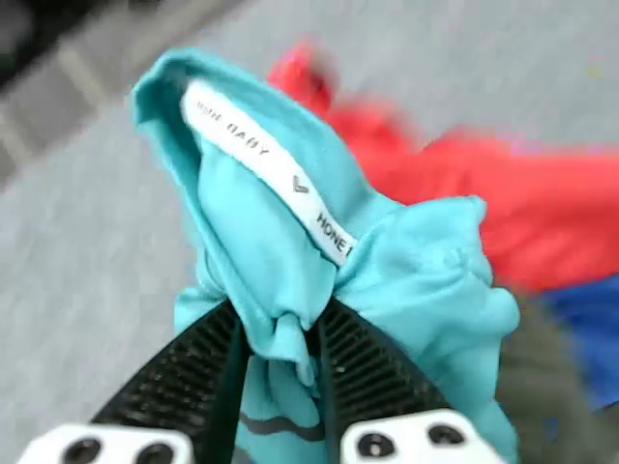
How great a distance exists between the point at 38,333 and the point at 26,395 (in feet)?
0.130

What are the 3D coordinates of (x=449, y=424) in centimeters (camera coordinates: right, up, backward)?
(2.6, -3.4, -7.5)

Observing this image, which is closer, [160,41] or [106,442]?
[106,442]

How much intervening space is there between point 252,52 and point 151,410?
280mm

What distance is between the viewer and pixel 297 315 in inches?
4.54

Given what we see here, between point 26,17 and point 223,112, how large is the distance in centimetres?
168.6

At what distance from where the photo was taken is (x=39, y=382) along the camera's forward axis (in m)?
0.289

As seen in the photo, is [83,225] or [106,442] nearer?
[106,442]

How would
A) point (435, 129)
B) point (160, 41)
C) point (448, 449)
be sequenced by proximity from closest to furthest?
point (448, 449)
point (435, 129)
point (160, 41)

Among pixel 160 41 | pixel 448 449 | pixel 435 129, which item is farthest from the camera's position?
pixel 160 41

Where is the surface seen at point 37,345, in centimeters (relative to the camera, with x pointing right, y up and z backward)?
(-17.5, -8.1, -29.7)

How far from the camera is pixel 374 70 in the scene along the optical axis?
0.971ft

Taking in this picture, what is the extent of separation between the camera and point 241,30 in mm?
320

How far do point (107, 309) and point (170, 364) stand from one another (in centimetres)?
22.5

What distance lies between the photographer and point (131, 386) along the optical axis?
0.089m

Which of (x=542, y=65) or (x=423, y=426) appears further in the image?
(x=542, y=65)

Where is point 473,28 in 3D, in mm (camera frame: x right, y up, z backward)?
(116, 130, -292)

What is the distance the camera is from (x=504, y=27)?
289mm

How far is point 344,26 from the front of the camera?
31.2cm

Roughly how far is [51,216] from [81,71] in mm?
1232

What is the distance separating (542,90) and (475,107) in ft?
0.135

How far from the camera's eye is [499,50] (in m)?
0.285

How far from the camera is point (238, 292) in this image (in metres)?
0.115
